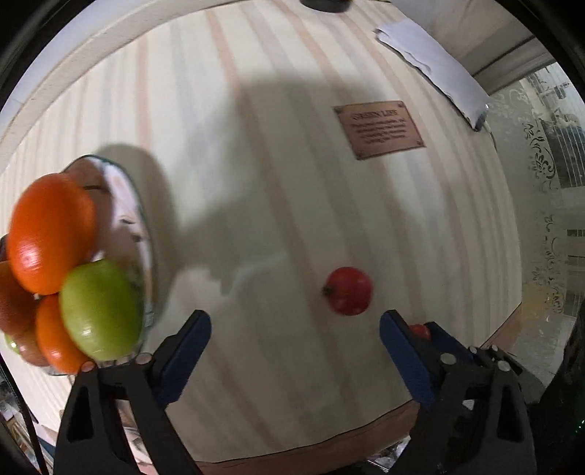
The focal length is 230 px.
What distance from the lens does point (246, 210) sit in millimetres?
141

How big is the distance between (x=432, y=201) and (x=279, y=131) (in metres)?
0.132

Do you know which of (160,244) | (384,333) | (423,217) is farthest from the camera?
(423,217)

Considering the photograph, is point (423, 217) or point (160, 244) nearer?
point (160, 244)

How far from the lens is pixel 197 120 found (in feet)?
0.441

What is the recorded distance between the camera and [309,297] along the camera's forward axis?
14.8 centimetres

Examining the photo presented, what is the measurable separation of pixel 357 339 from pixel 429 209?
117 millimetres

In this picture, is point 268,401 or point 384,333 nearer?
point 384,333

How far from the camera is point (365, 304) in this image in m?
0.129

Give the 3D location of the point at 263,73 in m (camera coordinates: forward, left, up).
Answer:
(0.138, 0.024, 0.138)

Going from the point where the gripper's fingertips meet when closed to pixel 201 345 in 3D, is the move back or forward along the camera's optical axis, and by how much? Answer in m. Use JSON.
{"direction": "back", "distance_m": 0.037}

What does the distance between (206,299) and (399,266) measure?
0.459 feet

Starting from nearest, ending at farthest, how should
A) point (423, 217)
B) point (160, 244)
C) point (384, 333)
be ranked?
point (384, 333)
point (160, 244)
point (423, 217)

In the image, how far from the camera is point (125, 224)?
120mm

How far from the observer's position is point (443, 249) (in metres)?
0.159

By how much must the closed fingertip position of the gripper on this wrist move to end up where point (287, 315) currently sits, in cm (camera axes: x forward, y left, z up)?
(1.6, 0.4, -1.0)

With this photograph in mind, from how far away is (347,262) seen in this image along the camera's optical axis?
0.150 meters

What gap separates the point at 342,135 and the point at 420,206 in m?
0.082

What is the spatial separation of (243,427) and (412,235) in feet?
0.704

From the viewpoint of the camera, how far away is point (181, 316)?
0.139 meters

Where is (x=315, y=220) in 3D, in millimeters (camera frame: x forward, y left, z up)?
(146, -14, 18)

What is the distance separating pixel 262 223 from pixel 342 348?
107 mm

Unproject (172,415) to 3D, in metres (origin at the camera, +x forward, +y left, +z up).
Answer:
(0.139, 0.111, -0.152)

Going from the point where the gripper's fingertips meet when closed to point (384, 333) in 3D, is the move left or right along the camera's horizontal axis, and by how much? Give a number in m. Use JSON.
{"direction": "right", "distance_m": 0.047}

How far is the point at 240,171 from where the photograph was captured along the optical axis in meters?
0.140

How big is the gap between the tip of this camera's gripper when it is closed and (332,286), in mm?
28
